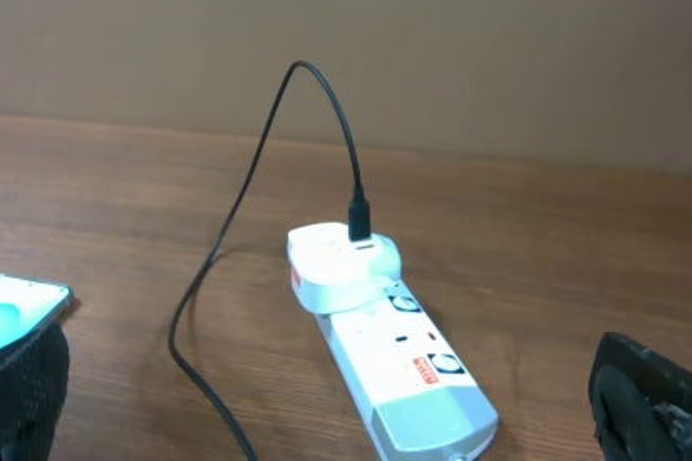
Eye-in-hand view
From the hand camera, give the white power strip @ (429, 416)'s vertical offset from the gripper centerline. No need to be exact. Say it as you would aloud.
Answer: Seven inches down.
I'm aiming for the white power strip @ (429, 416): left or right from here?
Answer: Right.
How far past the fingertips, in the pointing direction, is the white power strip @ (429, 416)? No need to be exact. Say it as you would aloud.
Answer: Five inches.
